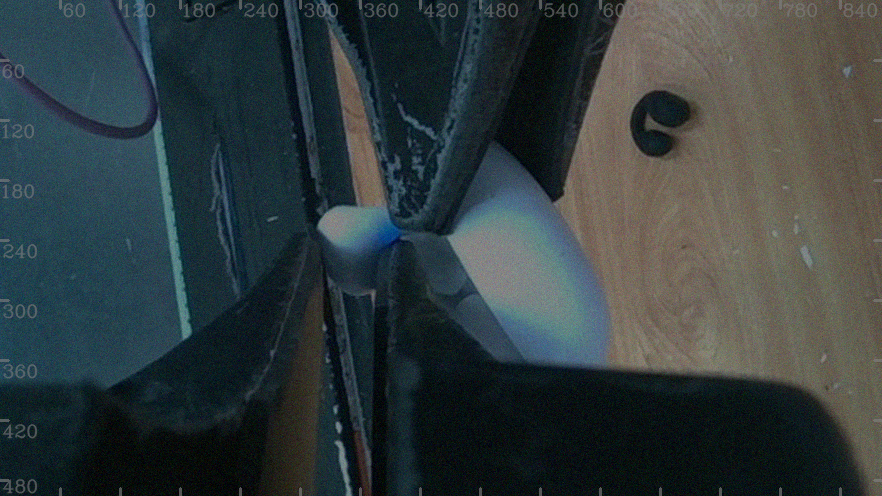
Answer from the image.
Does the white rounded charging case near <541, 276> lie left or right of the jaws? right
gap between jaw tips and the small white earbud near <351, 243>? approximately 1.2 centimeters
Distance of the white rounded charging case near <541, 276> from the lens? approximately 11.3 centimeters
